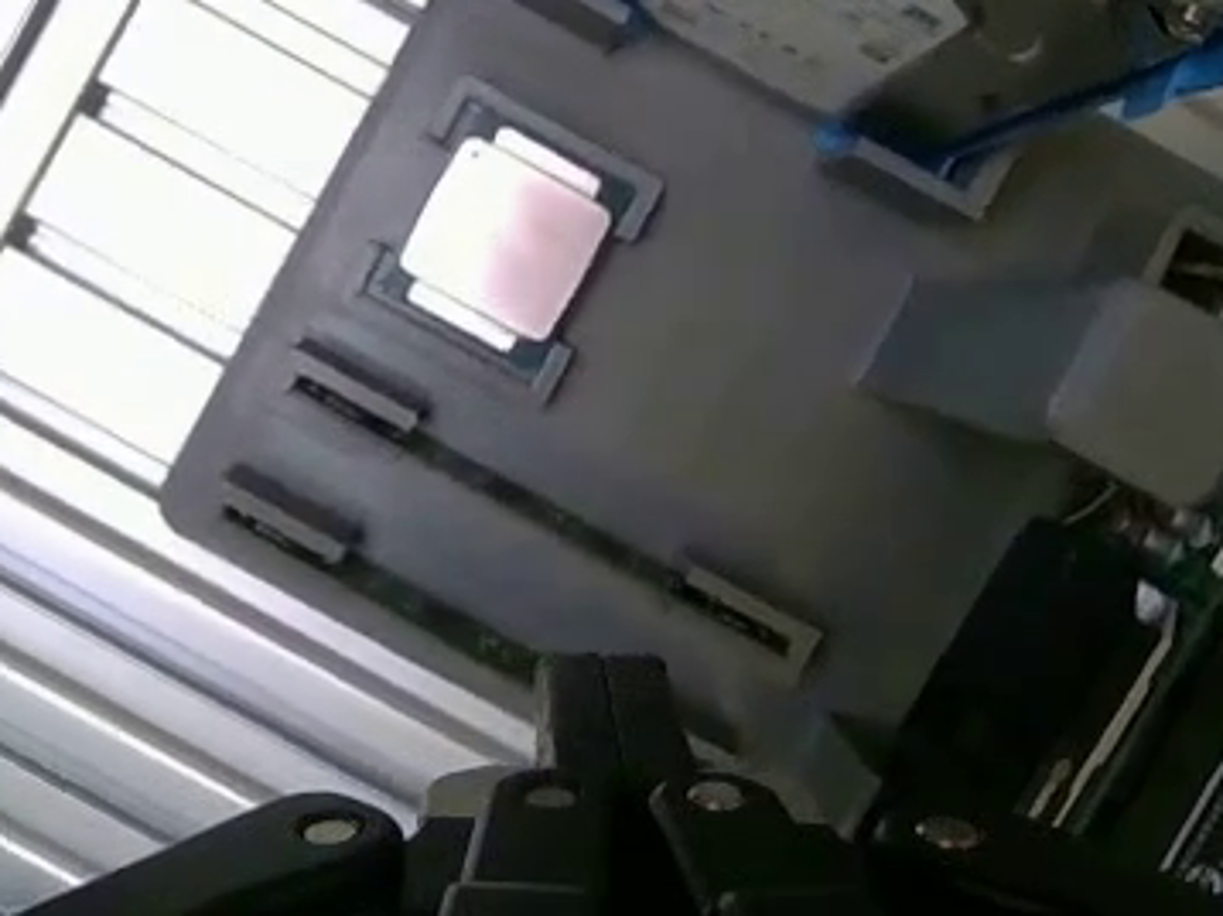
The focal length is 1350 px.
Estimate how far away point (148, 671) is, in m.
0.355
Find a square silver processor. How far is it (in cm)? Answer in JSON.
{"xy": [514, 223], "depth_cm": 33.1}
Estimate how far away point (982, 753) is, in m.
0.288
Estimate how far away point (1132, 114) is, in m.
0.227
